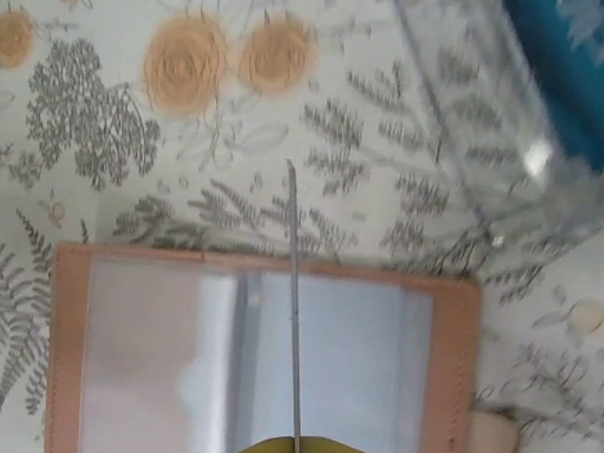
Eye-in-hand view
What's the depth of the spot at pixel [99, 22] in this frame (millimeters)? 242mm.
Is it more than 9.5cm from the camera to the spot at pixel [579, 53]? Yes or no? Yes.
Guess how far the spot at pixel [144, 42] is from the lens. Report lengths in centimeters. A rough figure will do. 23cm.
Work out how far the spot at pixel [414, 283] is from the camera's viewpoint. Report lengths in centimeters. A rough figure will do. 18cm.
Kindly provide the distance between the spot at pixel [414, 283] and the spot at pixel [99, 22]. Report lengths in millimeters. 179mm.
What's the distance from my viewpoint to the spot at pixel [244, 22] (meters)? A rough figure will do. 0.21m.
